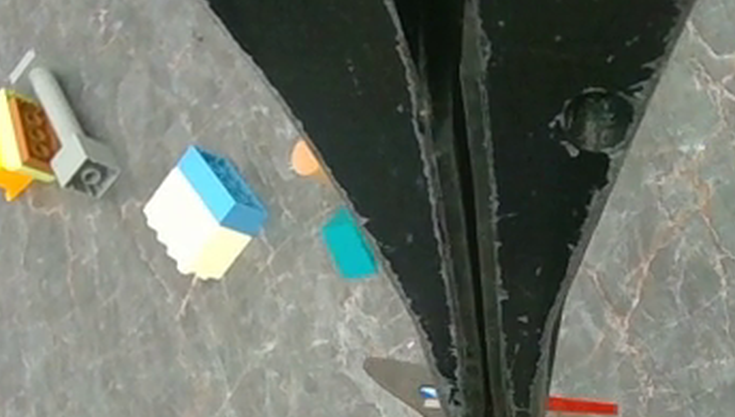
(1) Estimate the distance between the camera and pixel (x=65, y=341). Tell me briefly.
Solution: Close to 72.0 cm.
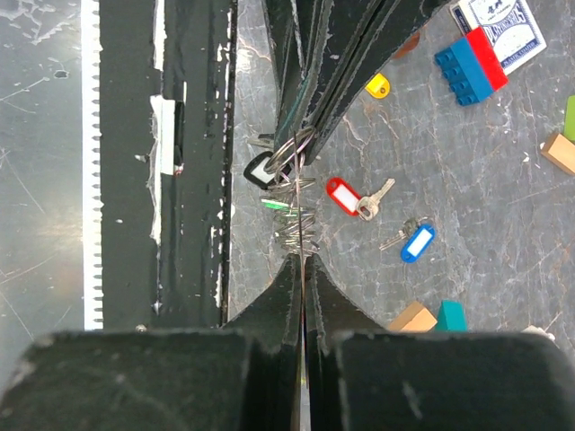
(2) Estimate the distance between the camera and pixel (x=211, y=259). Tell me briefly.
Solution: Close to 39.3 cm.
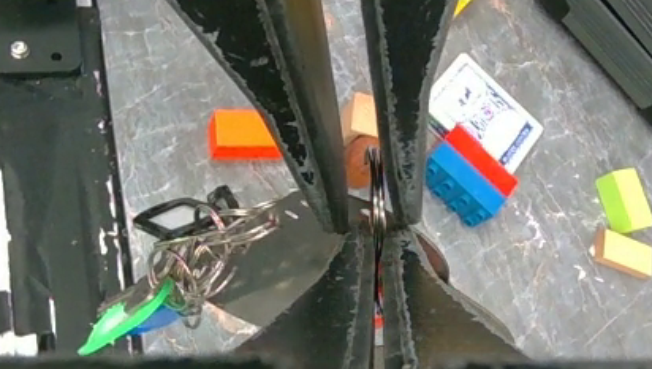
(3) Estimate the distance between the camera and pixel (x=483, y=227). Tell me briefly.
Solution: Close to 51.0 cm.
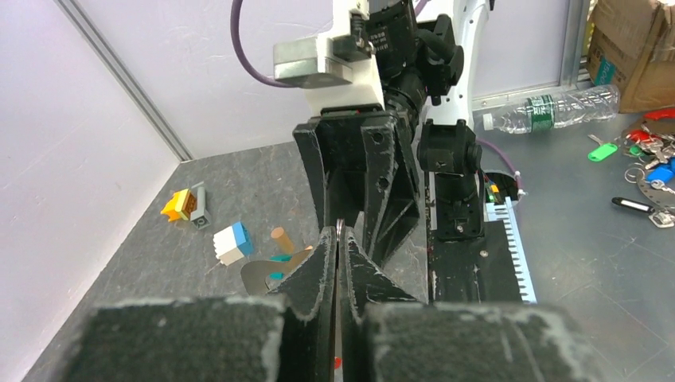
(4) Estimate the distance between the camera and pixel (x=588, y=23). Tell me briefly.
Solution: Close to 64.1 cm.
